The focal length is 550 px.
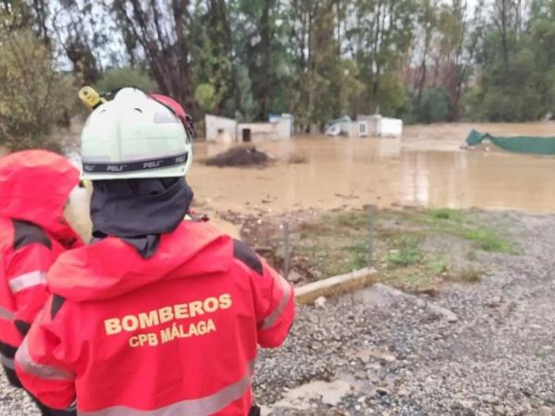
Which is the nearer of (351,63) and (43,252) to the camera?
(43,252)

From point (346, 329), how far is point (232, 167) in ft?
48.4

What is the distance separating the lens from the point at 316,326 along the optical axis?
4.41 m

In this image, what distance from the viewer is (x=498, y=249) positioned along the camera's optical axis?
7.16 meters

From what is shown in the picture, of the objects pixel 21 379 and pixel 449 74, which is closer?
pixel 21 379

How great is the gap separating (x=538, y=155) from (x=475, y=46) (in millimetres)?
26939

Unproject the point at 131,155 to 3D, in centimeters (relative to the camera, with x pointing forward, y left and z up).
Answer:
(136, 36, 13)

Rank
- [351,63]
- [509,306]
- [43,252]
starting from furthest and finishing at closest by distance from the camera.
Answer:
[351,63] > [509,306] > [43,252]

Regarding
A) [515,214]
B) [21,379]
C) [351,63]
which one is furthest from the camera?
[351,63]

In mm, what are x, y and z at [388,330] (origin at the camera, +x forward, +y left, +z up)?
(4346, -893, -982)

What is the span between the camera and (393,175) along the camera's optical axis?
17316 millimetres

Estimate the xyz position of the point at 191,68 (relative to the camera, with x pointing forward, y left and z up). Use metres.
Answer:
(31.54, 4.91, 8.00)

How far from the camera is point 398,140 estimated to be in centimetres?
3088

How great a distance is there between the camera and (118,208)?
54.3 inches

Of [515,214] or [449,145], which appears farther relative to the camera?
[449,145]

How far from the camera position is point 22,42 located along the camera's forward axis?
908cm

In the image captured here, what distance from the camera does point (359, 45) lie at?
35.7 m

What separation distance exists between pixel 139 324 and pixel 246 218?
30.5ft

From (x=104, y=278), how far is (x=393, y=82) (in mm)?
36569

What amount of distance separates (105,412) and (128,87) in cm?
87

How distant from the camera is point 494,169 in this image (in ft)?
59.4

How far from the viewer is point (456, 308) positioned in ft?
16.2

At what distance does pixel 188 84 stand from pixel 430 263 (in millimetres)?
27600
